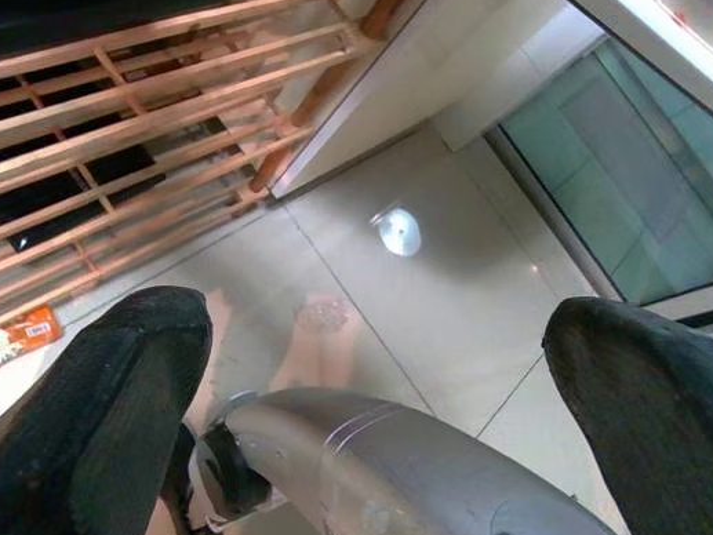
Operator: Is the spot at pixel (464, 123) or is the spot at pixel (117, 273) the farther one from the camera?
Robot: The spot at pixel (464, 123) is further away.
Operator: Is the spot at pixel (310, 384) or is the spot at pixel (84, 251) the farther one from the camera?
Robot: The spot at pixel (310, 384) is further away.
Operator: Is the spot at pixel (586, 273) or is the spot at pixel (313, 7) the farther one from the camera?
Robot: The spot at pixel (586, 273) is further away.
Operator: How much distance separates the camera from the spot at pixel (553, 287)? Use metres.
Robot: Roughly 1.281 m.
